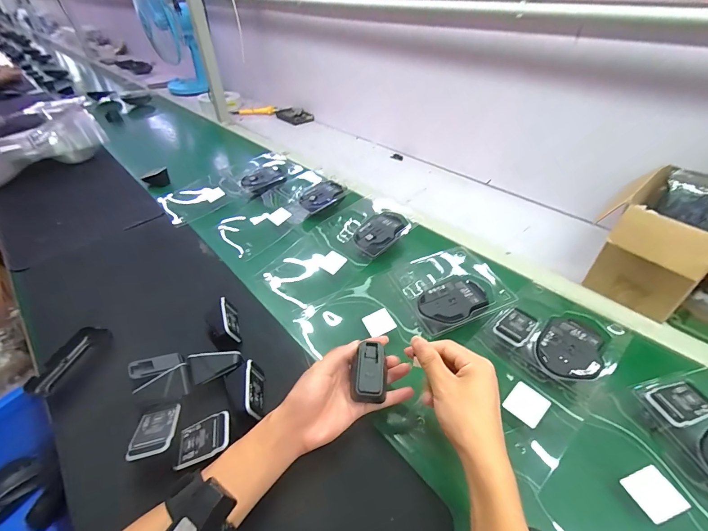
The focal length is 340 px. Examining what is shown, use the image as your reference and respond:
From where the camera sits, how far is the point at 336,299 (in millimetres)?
612

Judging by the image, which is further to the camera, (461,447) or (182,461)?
(182,461)

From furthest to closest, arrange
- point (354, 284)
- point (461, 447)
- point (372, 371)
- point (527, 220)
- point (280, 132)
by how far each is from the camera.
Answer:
1. point (280, 132)
2. point (527, 220)
3. point (354, 284)
4. point (372, 371)
5. point (461, 447)

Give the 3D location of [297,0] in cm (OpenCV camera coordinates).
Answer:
(-18.1, -85.6, 109.5)

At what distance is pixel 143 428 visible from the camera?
0.396 m

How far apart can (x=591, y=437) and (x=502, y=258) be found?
0.360 meters

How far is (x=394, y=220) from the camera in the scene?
706mm

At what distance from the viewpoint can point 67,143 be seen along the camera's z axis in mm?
1141

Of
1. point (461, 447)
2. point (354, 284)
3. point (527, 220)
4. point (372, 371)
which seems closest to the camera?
point (461, 447)

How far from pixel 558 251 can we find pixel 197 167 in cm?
177.6

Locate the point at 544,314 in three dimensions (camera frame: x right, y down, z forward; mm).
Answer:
(285, 74, 509)

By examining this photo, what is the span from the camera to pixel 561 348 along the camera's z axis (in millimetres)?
468

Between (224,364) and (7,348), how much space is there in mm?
873

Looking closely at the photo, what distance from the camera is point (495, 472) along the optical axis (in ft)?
0.929

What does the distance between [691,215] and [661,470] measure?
47.7 cm

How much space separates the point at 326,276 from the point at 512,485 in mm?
425

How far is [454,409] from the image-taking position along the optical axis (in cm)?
31.9

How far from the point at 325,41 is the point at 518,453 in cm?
127.3

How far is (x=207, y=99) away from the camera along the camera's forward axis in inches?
62.54

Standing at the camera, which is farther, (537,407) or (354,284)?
(354,284)

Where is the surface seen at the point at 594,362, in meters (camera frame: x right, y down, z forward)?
(0.320, 0.129, 0.451)

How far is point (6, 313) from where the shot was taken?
970 mm

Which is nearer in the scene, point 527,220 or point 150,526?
point 150,526
